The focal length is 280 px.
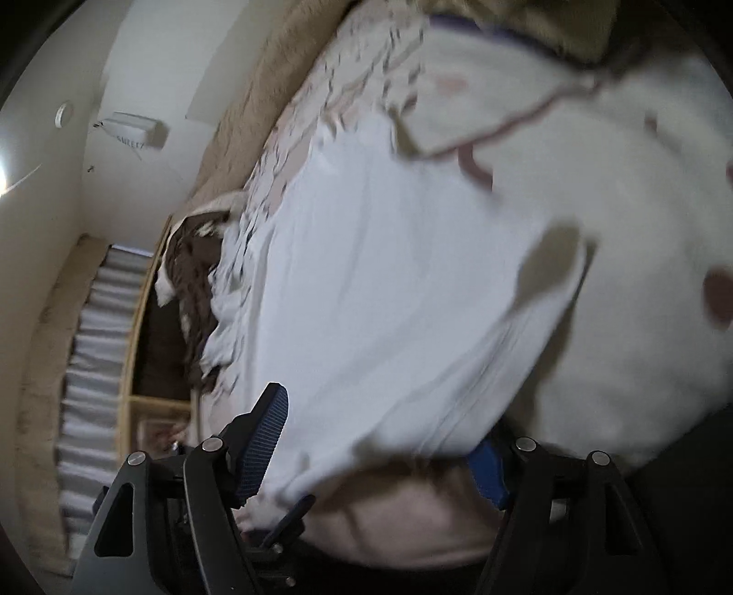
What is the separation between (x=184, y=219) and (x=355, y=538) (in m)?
0.996

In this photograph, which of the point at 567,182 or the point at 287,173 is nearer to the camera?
the point at 567,182

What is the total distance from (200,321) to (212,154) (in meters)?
0.770

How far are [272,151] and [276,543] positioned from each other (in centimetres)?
90.8

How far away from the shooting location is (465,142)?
5.61 inches

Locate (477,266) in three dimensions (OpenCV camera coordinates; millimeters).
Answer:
(47, -21, 116)

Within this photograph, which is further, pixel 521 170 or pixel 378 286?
pixel 378 286

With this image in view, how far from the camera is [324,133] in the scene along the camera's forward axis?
1.233 ft

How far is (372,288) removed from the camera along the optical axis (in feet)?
0.613

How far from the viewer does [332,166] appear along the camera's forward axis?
11.74 inches

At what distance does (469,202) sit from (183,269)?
846 mm

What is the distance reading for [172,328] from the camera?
0.908 meters

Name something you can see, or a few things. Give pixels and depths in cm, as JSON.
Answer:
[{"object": "white garment", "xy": [389, 284], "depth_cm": 17.3}]

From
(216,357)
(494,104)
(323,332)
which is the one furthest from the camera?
(216,357)

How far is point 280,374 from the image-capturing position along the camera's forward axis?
0.969 feet

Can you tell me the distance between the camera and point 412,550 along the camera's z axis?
0.386ft

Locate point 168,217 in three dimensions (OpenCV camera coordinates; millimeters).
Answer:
(-1091, -528, 1183)

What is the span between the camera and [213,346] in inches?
23.49
